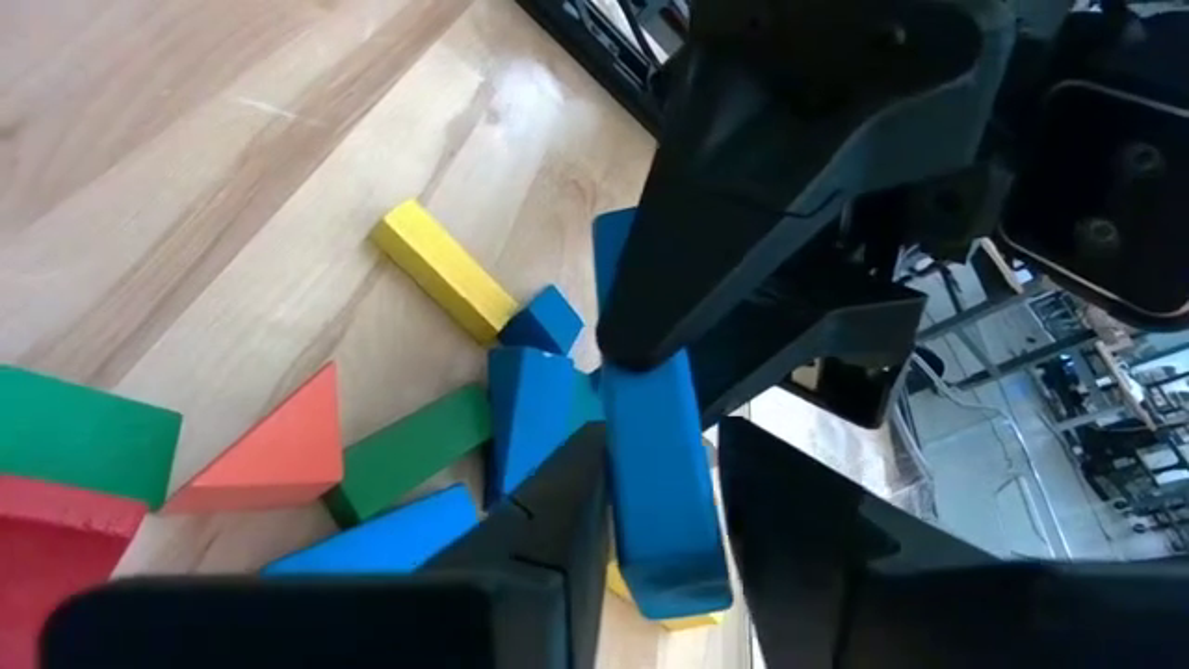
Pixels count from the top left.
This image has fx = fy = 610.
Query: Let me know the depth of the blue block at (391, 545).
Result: Close to 20.7 centimeters.
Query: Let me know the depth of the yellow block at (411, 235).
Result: Close to 27.0 centimeters.
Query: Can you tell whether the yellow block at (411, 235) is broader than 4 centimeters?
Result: No
